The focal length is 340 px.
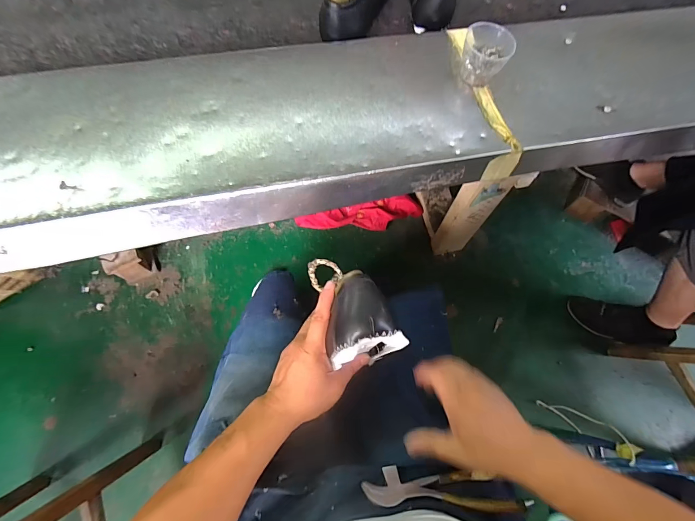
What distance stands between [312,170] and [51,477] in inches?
42.45

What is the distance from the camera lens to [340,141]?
1.412 ft

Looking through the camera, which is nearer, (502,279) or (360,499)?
(360,499)

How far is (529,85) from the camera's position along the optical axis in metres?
0.47

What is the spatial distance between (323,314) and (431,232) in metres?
0.78

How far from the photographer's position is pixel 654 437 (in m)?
0.92

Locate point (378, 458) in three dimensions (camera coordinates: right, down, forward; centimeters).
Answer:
(4.1, 24.9, 41.8)

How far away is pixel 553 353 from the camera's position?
0.99 metres

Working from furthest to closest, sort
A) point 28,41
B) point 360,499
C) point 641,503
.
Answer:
point 28,41
point 360,499
point 641,503

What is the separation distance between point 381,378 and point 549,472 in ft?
0.74

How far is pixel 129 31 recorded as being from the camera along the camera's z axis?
0.55 metres

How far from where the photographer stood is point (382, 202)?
3.725 ft

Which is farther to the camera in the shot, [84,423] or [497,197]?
[84,423]

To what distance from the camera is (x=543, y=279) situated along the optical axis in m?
1.07

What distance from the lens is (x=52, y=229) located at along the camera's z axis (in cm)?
38.5

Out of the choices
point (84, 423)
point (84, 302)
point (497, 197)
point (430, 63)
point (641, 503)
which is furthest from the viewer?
point (84, 302)

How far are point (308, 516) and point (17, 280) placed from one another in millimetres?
1156

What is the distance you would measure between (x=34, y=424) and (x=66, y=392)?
10.1cm

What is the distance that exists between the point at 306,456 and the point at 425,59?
552 millimetres

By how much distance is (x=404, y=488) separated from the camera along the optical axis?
384mm

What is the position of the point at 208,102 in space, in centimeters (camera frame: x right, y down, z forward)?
(-17.2, -19.7, 44.3)

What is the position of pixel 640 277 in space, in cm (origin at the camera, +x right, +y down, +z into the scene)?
(96.4, 5.7, 106.3)

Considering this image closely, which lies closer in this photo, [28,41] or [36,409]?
[28,41]
